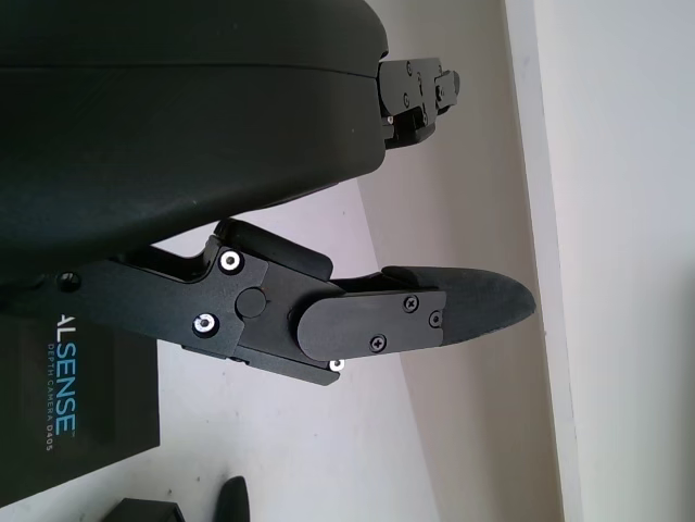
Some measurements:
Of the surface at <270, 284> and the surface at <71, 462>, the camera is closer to the surface at <270, 284>.
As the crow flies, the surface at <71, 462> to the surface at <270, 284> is 3.7 inches.
